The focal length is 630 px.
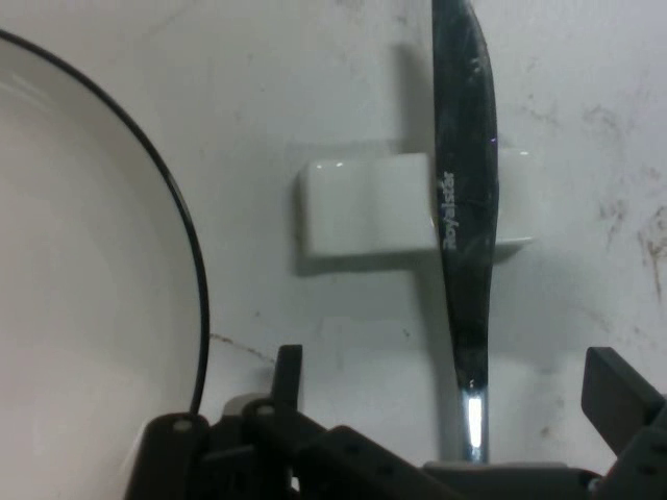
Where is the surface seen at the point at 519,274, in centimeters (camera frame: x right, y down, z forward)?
(6.0, 0.8, 20.5)

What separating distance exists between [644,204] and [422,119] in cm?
7.7

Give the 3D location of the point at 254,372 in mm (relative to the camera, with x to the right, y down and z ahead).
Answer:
(-25, 40, 203)

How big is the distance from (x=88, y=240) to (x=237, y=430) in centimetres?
9.9

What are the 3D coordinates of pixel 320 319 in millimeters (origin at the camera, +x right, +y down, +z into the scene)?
(-4, 23, 204)

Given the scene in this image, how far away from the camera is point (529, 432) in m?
0.20

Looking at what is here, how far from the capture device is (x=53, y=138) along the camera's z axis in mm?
200

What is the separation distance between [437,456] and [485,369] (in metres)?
0.03

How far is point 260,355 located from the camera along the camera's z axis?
0.20 meters

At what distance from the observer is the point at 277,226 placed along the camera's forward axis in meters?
0.20

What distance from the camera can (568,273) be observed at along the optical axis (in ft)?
0.67

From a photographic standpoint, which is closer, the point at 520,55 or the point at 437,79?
the point at 437,79

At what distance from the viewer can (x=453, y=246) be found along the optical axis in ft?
0.62

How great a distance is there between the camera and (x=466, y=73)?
0.600 feet

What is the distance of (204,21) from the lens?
205 mm

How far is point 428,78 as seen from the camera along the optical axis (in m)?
0.21

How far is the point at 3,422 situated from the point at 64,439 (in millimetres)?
19

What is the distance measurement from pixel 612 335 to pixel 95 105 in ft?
0.59

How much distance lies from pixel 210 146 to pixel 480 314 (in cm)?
10.1

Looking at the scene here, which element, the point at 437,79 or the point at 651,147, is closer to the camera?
the point at 437,79
